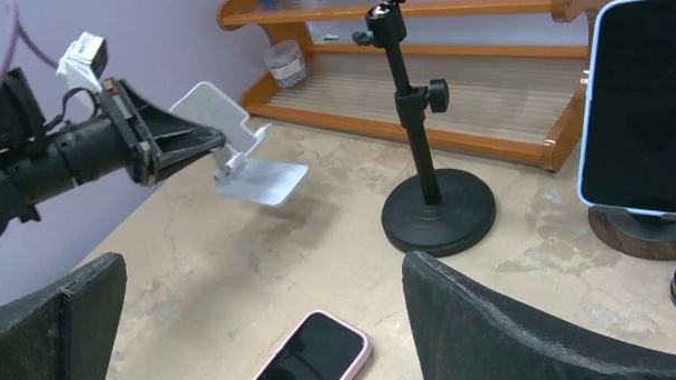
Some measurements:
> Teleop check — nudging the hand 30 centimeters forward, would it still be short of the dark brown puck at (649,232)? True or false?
false
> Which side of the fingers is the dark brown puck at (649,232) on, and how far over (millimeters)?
304 millimeters right, approximately.
